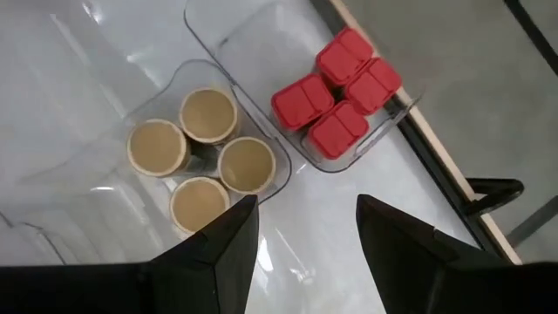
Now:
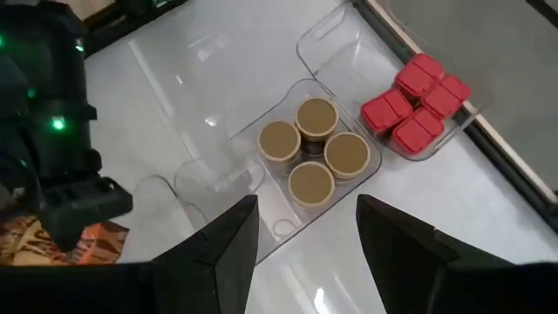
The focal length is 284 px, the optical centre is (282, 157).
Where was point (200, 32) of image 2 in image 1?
out of view
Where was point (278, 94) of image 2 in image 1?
[176, 69]
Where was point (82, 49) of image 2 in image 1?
moved
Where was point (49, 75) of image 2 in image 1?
moved
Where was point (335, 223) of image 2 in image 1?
hidden
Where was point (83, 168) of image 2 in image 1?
moved
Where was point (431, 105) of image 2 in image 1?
[355, 98]
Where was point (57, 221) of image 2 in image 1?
moved
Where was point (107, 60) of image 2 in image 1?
out of view
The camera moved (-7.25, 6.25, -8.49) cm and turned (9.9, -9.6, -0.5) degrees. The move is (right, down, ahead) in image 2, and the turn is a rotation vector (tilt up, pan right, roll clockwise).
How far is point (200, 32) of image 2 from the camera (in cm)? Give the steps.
Match in image 1: out of view, so can't triangulate
Depth by eye ≈ 57.9 cm
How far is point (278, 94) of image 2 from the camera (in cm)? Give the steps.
Match in image 1: (176, 69)
Lens distortion: small
Corrected for the turn = (176, 69) rotated by (-9.9, 9.6, 0.5) degrees = (231, 123)
Disparity in x = 231 − 278 = -47 px
Pixels from centre = 231 − 282 = -51 px
Depth = (focal length × move right − pixels from centre × move ahead) ÷ disparity = (284 × (-7.25) − (-51) × (-8.49)) ÷ (-47) = (-2059 − 432.99) ÷ (-47) = -2491.99 ÷ (-47) = 53.0 cm
